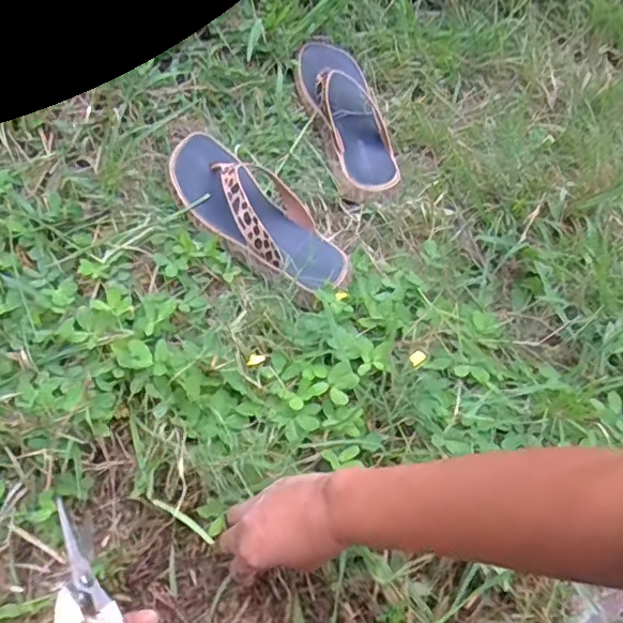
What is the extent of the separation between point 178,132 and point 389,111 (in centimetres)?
29.3

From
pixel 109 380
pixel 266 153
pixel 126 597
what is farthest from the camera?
pixel 266 153

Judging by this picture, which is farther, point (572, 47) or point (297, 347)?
point (572, 47)

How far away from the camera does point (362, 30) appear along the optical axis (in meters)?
0.907

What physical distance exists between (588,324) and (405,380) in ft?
0.733

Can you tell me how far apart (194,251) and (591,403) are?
0.442 meters

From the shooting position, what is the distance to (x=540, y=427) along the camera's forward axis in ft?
2.029

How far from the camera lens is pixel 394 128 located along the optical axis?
0.858 m

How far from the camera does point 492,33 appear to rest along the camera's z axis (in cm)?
94.8

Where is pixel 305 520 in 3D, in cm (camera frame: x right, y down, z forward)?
(-0.4, 15.4, 45.8)

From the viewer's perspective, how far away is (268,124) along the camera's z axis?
791 mm

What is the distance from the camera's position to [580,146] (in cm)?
82.2

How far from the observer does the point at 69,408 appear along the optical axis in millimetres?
555

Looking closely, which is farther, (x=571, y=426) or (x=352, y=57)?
(x=352, y=57)

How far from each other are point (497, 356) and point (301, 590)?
0.314 meters

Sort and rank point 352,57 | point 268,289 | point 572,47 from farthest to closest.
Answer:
1. point 572,47
2. point 352,57
3. point 268,289

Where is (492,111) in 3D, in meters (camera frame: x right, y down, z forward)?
(0.259, -0.285, 0.887)

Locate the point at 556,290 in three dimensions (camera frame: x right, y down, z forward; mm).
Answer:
(281, -24, 713)

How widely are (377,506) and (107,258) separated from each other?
0.416 m

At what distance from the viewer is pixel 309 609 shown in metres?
0.548

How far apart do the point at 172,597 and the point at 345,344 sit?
0.933ft

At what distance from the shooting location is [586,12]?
3.265ft
